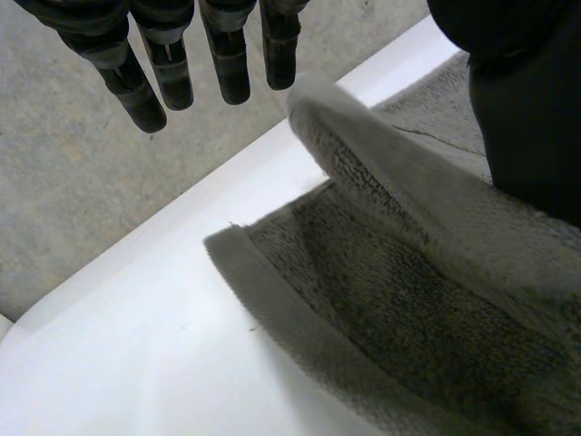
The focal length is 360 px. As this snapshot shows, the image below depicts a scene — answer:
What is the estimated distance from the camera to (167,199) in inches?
23.42

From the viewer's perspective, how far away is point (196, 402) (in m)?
0.19

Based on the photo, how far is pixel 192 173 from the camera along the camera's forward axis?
1.953 ft

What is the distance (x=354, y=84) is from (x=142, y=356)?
0.46 meters

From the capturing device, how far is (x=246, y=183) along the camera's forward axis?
44.1cm

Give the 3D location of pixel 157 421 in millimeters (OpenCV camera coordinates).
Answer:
(-72, 109, 191)

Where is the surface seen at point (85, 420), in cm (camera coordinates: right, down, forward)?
(-13.4, 12.9, 22.9)

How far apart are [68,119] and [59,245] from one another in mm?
199

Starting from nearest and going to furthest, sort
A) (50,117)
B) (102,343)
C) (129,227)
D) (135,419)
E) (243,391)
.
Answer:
(243,391), (135,419), (102,343), (50,117), (129,227)

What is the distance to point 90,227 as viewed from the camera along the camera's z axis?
0.57m

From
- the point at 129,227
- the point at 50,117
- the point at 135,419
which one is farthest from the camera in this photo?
the point at 129,227

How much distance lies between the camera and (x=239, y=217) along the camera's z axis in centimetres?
36.1

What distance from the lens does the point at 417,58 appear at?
0.46m

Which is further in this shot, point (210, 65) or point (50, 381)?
point (210, 65)

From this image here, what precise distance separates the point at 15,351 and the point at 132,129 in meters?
0.34

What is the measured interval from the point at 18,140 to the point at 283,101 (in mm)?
400

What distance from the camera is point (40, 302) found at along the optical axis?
1.849ft

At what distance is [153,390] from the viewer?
21.5 cm

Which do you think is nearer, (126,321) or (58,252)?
(126,321)

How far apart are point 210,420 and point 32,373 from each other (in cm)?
27.9

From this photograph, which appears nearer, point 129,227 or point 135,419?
point 135,419

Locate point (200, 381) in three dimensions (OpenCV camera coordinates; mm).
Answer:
(-51, 90, 197)

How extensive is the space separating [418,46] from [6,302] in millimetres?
740
